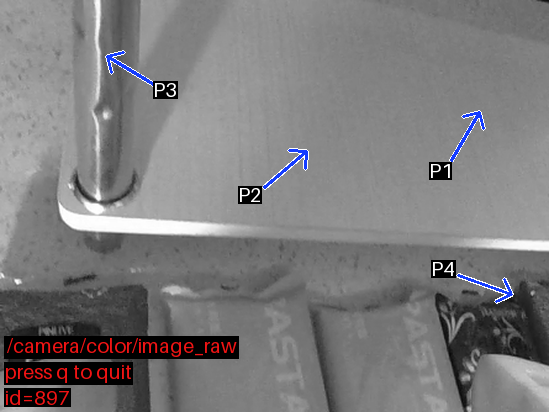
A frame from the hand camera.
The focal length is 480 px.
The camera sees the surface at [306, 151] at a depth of 283 mm.
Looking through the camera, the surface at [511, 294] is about 364 mm away.
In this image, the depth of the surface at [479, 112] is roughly 350 mm.
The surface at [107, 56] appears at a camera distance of 171 mm.
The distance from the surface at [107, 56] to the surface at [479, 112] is 277 mm.
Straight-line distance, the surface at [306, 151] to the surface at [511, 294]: 208 mm.
